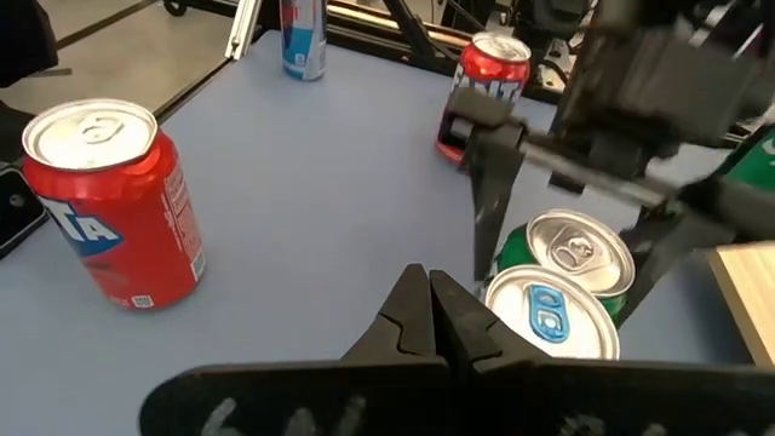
Measuring sideways from the red can at (x=110, y=200), which edge of the frame, right or left, could a ruler reach only in the longest distance? -> Right
To stack the blue can at (x=551, y=317) on top of the red can at (x=110, y=200), which way across the picture must the blue can at (x=551, y=317) be moved, right or left? -> Left
Measuring in pixels up from the bottom edge of the photo, is the blue can at (x=551, y=317) at a lesser height than the red can at (x=110, y=200)? -> Yes
